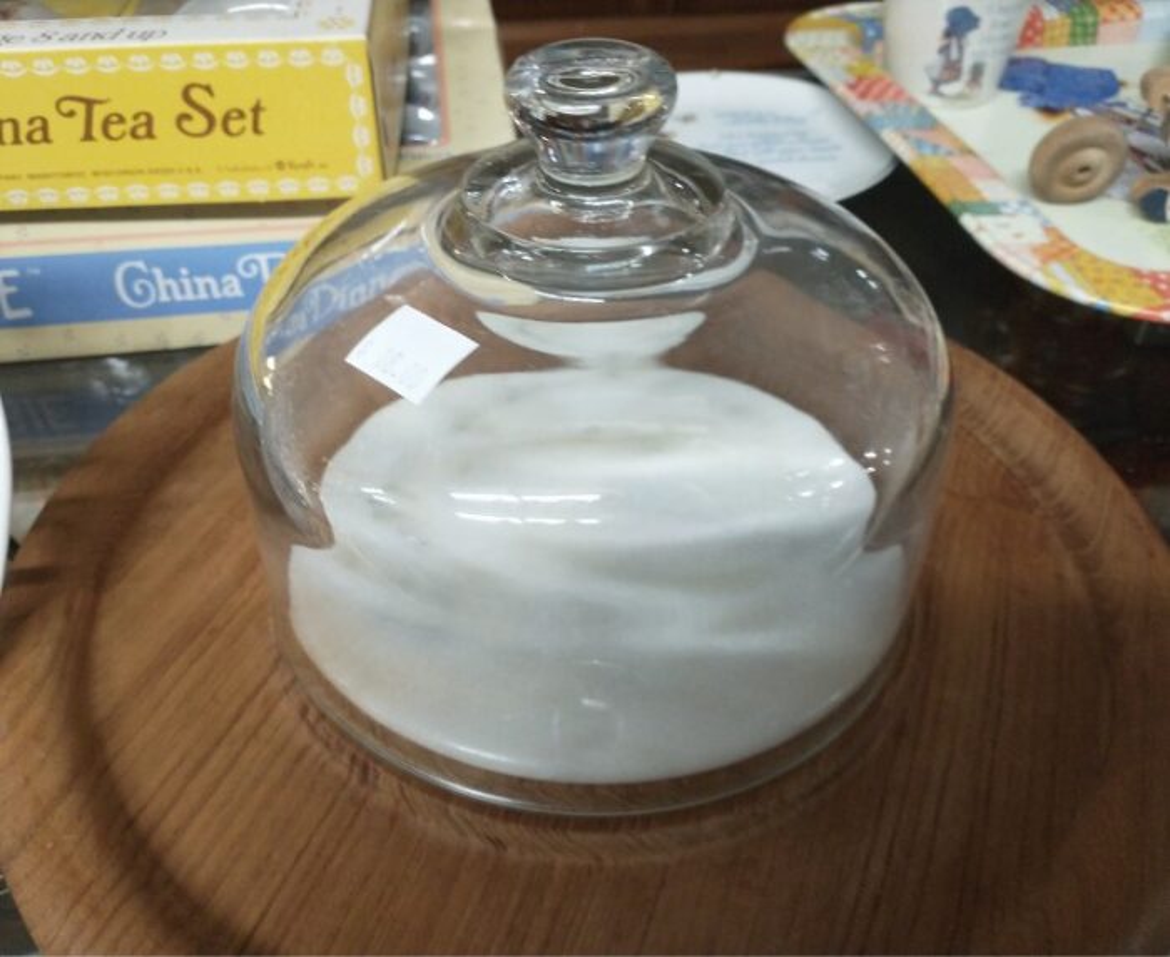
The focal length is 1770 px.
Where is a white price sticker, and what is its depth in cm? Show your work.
Location: (410, 353)
Edges: (346, 358), (477, 346)
Size in pixels = √((477 − 346)² + (358 − 346)²) = 132 px
Real size ≈ 2.8 cm
Depth = focal length × real size ÷ size in pixels = 1770 × 2.8 ÷ 132 = 37.5 cm
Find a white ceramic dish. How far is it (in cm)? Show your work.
Location: (779, 129)
Edges: (679, 94), (893, 167)
Size in pixels = √((893 − 679)² + (167 − 94)²) = 226 px
Real size ≈ 8.4 cm
Depth = focal length × real size ÷ size in pixels = 1770 × 8.4 ÷ 226 = 65.8 cm
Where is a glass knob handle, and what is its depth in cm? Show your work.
Location: (590, 107)
Edges: (510, 109), (672, 106)
Size in pixels = √((672 − 510)² + (109 − 106)²) = 162 px
Real size ≈ 3.2 cm
Depth = focal length × real size ÷ size in pixels = 1770 × 3.2 ÷ 162 = 35.0 cm
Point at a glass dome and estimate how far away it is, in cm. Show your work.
Location: (590, 455)
Edges: (584, 809), (604, 40)
Size in pixels = √((604 − 584)² + (809 − 40)²) = 769 px
Real size ≈ 16.0 cm
Depth = focal length × real size ÷ size in pixels = 1770 × 16.0 ÷ 769 = 36.8 cm
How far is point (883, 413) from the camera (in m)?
0.389
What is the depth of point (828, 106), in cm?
66.7
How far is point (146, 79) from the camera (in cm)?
48.9
